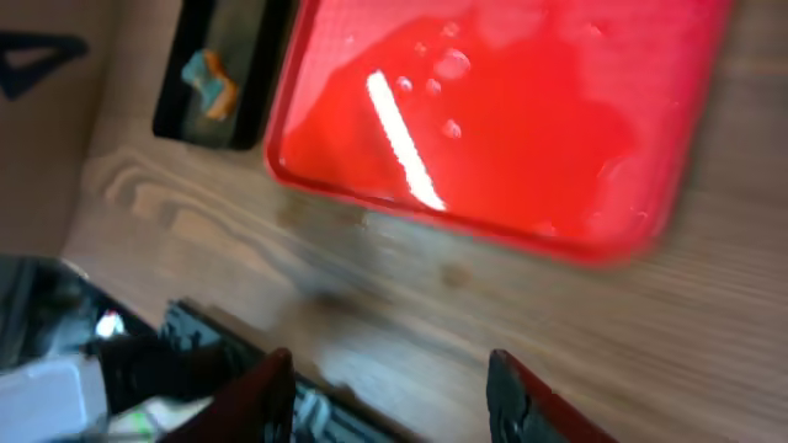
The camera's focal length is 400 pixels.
The horizontal and vertical correction to target the red tray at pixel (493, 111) is 9cm right and 1cm up.
Along the gripper's pointing direction, the red tray lies ahead of the fingertips by 30cm.
